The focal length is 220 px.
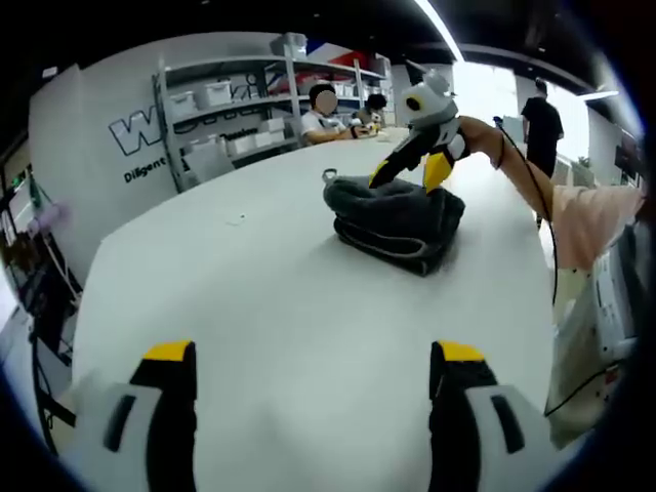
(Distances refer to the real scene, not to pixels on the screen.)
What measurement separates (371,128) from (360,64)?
13.375 ft

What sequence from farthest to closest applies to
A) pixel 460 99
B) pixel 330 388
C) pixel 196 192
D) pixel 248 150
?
1. pixel 460 99
2. pixel 248 150
3. pixel 196 192
4. pixel 330 388

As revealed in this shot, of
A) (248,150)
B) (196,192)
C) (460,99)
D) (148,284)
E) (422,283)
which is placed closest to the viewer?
(422,283)

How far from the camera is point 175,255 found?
1.183 feet

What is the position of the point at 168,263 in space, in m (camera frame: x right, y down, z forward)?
(-0.296, 0.036, 0.338)

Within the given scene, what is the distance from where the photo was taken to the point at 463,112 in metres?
3.763

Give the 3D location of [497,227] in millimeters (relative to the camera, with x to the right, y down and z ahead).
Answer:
(342, -35, 313)

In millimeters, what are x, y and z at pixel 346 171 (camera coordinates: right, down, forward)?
(79, -232, 650)

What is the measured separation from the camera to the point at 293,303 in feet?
0.788

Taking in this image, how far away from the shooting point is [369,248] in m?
0.311

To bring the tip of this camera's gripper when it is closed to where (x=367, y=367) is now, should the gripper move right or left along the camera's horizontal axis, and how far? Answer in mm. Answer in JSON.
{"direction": "right", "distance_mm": 43}

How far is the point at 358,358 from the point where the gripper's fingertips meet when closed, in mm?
82

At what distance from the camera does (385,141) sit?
115.8cm

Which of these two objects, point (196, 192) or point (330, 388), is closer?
point (330, 388)

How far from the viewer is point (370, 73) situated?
3185mm

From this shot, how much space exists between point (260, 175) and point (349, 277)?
62.8cm

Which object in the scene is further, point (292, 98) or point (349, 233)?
point (292, 98)

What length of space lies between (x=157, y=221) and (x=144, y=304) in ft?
1.412

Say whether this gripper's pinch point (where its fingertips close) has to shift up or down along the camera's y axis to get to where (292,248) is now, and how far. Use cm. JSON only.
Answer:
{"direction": "up", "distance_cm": 4.5}

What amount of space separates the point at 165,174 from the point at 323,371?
2594 millimetres

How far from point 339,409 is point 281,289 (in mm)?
162

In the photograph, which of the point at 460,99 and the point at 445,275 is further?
the point at 460,99

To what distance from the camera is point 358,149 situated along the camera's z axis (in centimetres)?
98.7

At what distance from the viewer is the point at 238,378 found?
165 millimetres

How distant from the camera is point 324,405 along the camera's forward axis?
0.141 metres

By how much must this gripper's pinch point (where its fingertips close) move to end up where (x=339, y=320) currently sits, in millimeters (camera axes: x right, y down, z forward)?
(21, 28, 91)

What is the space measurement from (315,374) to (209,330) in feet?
0.443
